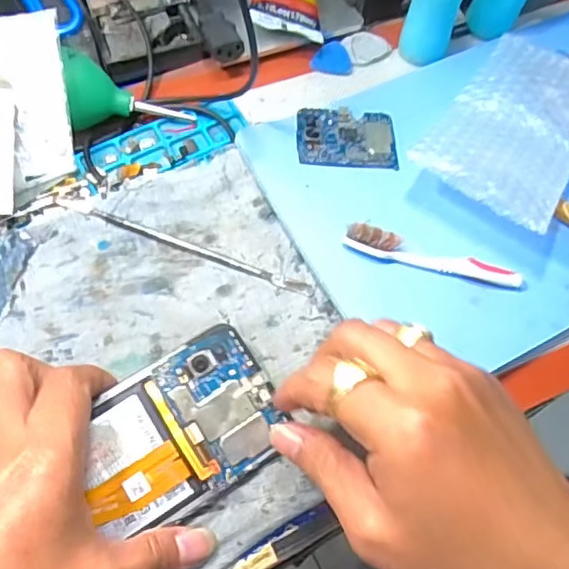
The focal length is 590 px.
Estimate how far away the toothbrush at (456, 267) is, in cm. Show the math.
Opposite edges: (346, 233), (520, 289)
True span across the line of sight ≈ 10.8 cm
Apparent span = sqrt((520 - 346)^2 + (289 - 233)^2) = 183 px
Depth = focal length * true span / apparent span = 590 * 10.8 / 183 = 34.8 cm
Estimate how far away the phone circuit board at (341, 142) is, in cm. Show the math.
Opposite edges: (296, 135), (395, 141)
True span across the line of sight ≈ 6.6 cm
Apparent span = sqrt((395 - 296)^2 + (141 - 135)^2) = 99 px
Depth = focal length * true span / apparent span = 590 * 6.6 / 99 = 39.3 cm
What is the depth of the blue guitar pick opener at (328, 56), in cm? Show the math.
Opposite edges: (310, 64), (352, 65)
True span across the line of sight ≈ 3.1 cm
Apparent span = sqrt((352 - 310)^2 + (65 - 64)^2) = 42 px
Depth = focal length * true span / apparent span = 590 * 3.1 / 42 = 43.5 cm
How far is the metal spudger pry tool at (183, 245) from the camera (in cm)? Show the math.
Opposite edges: (55, 197), (311, 292)
True span across the line of sight ≈ 16.4 cm
Apparent span = sqrt((311 - 55)^2 + (292 - 197)^2) = 273 px
Depth = focal length * true span / apparent span = 590 * 16.4 / 273 = 35.4 cm
